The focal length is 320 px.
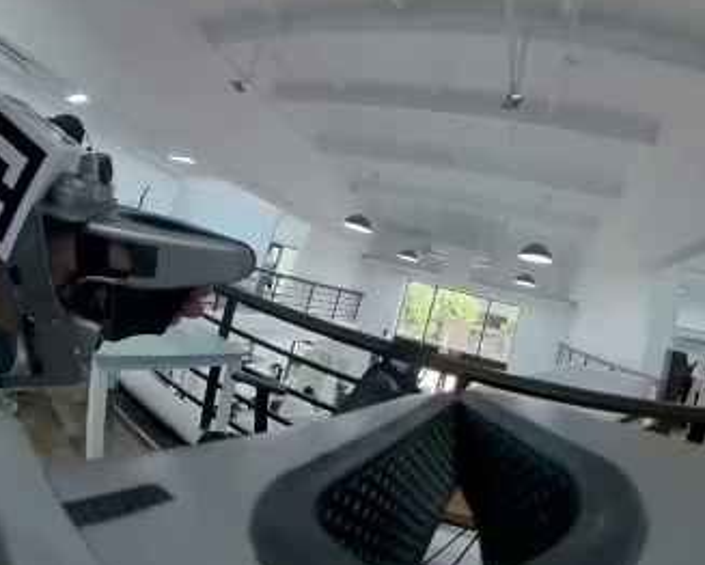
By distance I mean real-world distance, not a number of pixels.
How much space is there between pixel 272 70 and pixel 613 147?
4796mm

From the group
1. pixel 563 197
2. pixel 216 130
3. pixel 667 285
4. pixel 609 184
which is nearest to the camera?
pixel 667 285

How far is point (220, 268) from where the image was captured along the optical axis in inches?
8.76

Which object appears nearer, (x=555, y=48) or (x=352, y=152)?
(x=555, y=48)

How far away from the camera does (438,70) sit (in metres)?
3.04

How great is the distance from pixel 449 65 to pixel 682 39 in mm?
2302

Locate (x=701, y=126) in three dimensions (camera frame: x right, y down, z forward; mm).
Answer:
(2740, -1222, 1426)

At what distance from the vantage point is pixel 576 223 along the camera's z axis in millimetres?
4800

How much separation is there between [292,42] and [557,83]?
3103 mm

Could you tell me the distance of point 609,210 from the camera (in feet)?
13.70

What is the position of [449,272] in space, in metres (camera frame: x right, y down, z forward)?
(1.680, -0.145, 5.612)

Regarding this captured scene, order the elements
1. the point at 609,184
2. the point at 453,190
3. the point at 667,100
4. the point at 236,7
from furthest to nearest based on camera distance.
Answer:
1. the point at 453,190
2. the point at 609,184
3. the point at 236,7
4. the point at 667,100

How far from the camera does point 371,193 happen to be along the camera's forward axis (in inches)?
242.74

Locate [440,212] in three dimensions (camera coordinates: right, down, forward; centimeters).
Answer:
(157.1, -126.9, 573.1)

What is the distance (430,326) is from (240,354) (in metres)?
4.44

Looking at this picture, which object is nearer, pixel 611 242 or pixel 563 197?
pixel 611 242

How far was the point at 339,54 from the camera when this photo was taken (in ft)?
11.14

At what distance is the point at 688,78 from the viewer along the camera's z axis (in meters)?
1.44

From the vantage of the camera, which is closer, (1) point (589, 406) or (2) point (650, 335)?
(1) point (589, 406)

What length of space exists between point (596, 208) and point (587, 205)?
17.9 cm

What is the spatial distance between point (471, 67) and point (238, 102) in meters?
3.70

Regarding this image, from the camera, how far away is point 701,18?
36.75 inches

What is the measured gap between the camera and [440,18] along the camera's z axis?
218.9 centimetres
